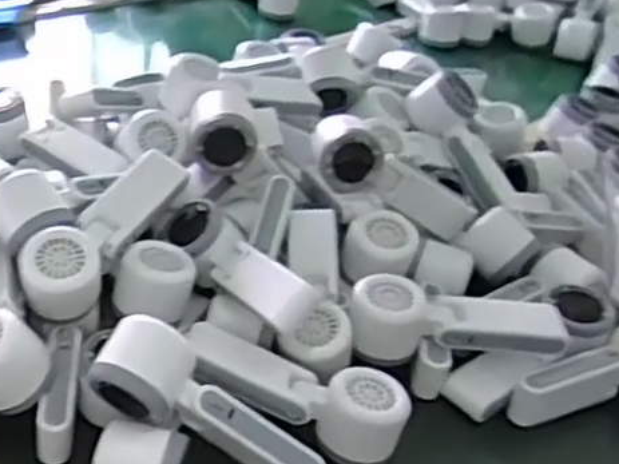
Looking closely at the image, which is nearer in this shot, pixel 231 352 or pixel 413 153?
pixel 231 352

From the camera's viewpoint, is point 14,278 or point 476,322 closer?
point 14,278

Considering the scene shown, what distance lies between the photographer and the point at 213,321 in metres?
0.667

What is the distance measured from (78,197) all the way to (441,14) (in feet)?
2.876

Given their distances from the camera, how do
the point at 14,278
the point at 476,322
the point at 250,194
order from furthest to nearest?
the point at 250,194, the point at 476,322, the point at 14,278

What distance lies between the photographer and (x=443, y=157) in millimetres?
890

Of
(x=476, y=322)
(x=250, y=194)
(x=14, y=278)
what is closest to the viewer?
(x=14, y=278)

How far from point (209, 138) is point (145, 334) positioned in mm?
235

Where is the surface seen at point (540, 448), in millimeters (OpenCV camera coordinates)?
(176, 169, 697)

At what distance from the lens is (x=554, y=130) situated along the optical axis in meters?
1.095

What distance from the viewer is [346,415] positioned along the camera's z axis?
61.9 cm

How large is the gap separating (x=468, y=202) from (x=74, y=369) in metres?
0.440

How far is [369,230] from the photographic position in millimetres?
744

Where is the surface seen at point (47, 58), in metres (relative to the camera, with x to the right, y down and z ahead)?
(-0.454, -0.303, 1.459)

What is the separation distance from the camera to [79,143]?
2.420 feet

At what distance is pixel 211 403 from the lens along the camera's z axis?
0.554 meters

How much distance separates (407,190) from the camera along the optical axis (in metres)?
0.804

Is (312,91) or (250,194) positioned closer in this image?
(250,194)

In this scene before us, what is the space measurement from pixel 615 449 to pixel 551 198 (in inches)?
12.71

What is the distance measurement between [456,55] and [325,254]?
31.25 inches

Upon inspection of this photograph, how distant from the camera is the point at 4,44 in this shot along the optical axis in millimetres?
1260

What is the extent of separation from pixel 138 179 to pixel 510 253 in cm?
35.2

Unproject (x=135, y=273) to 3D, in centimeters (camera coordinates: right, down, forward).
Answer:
(-13.3, 3.2, 64.7)
